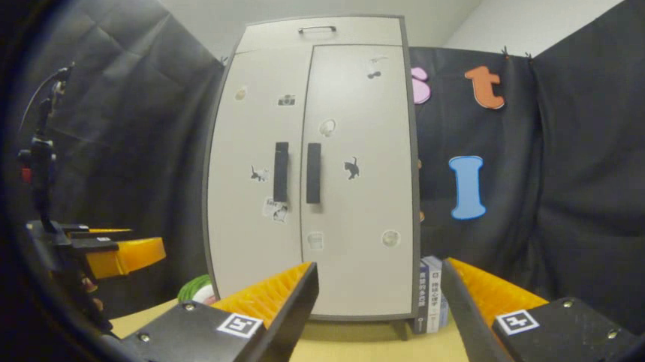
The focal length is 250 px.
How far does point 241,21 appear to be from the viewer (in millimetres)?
1777

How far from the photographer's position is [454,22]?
5.183 ft

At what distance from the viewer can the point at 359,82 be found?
548 mm

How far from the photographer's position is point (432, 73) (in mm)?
979

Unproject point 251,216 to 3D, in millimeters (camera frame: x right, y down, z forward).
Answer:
(-163, 93, 529)

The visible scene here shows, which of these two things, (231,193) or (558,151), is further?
(558,151)

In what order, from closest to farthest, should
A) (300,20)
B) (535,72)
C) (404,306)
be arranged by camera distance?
1. (404,306)
2. (300,20)
3. (535,72)

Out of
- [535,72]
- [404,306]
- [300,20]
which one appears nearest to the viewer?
[404,306]

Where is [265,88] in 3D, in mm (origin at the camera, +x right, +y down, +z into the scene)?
(-158, -261, 568)

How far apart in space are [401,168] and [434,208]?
536 mm

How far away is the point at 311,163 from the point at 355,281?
12.35 inches

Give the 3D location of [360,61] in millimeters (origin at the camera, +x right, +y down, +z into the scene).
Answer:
(86, -355, 556)

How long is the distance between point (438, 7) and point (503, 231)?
7.082 ft

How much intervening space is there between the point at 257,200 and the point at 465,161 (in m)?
0.858

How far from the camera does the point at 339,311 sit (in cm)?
50.1

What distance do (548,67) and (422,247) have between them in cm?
122.1

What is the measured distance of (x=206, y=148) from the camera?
55.4 cm

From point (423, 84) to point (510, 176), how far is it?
64.3 cm

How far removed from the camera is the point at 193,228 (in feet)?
2.919

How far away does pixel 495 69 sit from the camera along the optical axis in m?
0.876

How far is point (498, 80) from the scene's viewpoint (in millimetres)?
865

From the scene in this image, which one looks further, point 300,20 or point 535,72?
point 535,72

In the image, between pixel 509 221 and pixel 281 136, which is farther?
pixel 509 221
